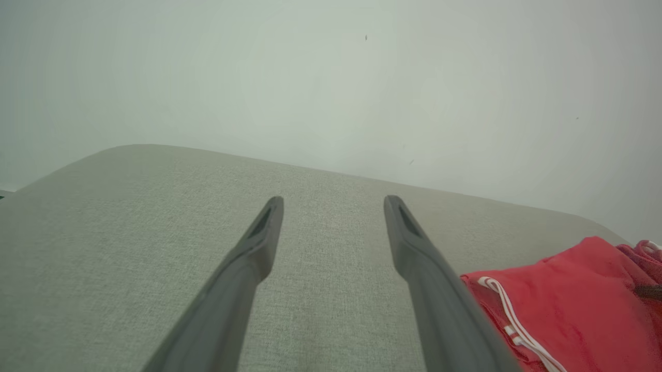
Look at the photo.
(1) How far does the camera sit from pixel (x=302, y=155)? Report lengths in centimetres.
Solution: 60.9 centimetres.
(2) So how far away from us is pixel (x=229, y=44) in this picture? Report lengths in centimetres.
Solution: 49.1 centimetres.
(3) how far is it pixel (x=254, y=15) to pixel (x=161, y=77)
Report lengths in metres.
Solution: 0.234 metres.
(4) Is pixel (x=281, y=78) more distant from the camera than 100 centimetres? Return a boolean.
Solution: False
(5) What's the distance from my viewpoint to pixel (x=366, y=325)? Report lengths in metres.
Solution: 0.203 metres.
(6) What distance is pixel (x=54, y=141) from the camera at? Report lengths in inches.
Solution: 22.0 inches.
